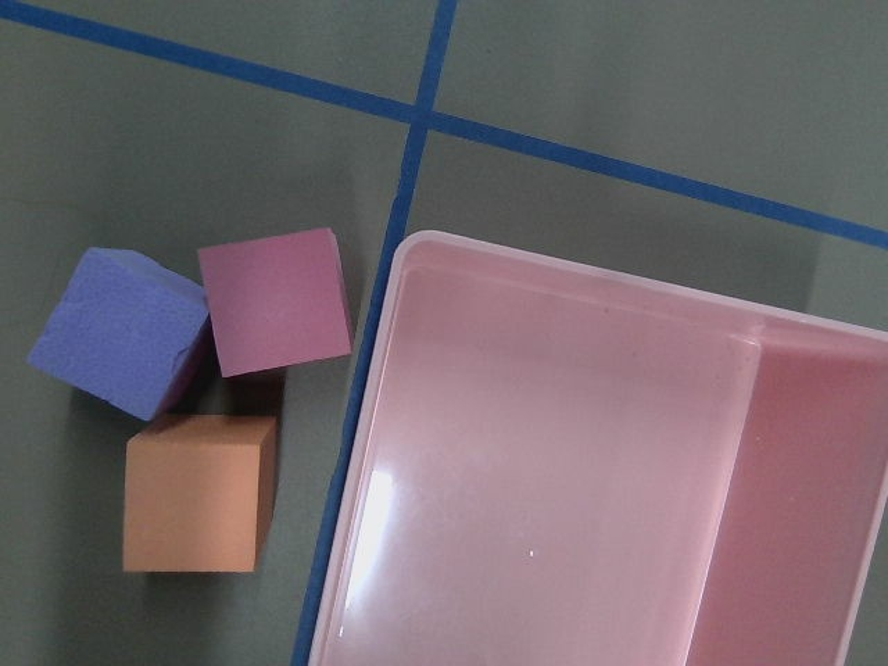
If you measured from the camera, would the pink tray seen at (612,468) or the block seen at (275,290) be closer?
the block

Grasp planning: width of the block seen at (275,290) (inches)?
2.4 inches

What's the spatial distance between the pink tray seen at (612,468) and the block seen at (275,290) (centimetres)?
22.2 centimetres

